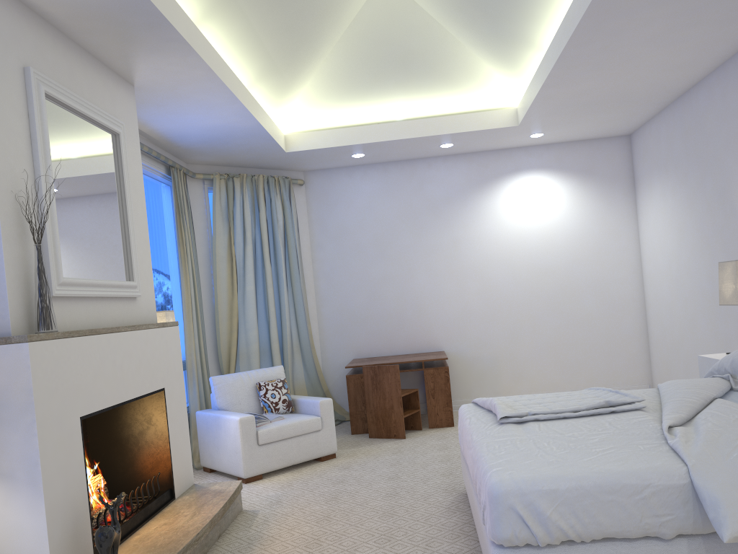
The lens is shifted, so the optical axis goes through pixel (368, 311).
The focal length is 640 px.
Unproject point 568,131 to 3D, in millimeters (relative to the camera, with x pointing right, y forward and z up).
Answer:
(1799, 5742, 1615)

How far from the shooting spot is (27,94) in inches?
102

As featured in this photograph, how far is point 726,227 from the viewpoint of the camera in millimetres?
4411

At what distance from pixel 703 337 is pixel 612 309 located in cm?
126

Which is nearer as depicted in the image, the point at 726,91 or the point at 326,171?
the point at 726,91

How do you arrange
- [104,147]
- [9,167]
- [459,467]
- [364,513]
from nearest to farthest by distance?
[9,167] < [104,147] < [364,513] < [459,467]

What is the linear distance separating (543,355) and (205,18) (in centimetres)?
426

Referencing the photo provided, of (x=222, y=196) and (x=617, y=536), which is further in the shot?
(x=222, y=196)

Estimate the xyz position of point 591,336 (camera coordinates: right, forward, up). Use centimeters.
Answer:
(215, 617, -24)

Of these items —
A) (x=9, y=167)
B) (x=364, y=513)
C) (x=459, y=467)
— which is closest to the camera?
(x=9, y=167)

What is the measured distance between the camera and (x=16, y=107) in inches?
99.7

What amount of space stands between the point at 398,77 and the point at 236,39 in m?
1.67

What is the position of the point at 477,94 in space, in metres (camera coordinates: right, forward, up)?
(0.91, 5.37, 1.83)

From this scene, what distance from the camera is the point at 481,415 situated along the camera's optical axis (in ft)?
10.6

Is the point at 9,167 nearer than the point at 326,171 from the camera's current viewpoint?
Yes

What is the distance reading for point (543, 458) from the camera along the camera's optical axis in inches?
90.7

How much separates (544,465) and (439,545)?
923 mm

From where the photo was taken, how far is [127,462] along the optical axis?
3480 mm

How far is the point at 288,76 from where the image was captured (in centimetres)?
486

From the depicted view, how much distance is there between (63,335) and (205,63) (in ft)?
5.65

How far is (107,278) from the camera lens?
3127mm

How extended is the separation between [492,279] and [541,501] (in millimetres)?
4314

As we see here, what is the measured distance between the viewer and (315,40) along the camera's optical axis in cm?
463
